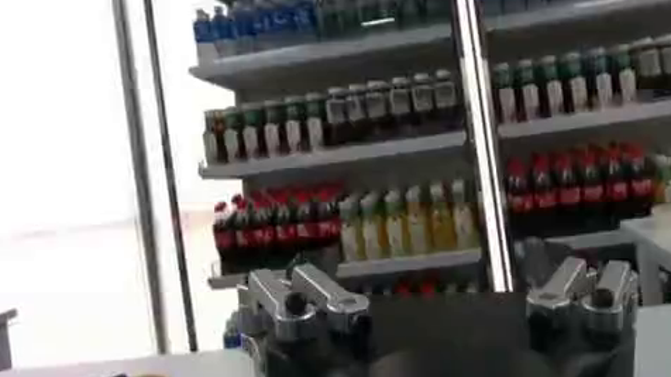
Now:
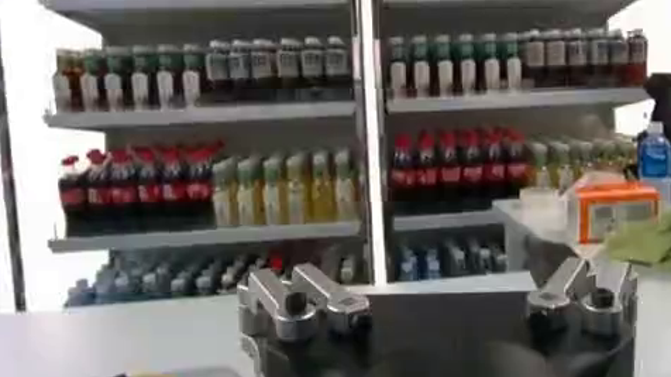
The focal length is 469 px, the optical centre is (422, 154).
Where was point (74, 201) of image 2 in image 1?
[225, 243]
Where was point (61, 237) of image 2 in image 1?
[217, 276]
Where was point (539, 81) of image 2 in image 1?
[657, 90]
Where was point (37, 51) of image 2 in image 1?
[184, 112]
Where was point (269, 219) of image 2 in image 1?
[394, 251]
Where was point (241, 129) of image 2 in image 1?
[359, 165]
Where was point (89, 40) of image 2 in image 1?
[223, 97]
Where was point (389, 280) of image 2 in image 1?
hidden
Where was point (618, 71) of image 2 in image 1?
out of view
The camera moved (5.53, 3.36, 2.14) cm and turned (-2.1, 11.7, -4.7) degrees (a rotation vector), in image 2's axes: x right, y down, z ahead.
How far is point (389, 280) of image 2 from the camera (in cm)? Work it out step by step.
In image 1: hidden, so can't triangulate
Depth ≈ 132.8 cm
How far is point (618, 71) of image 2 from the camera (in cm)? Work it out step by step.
In image 1: out of view, so can't triangulate
Depth ≈ 154.1 cm
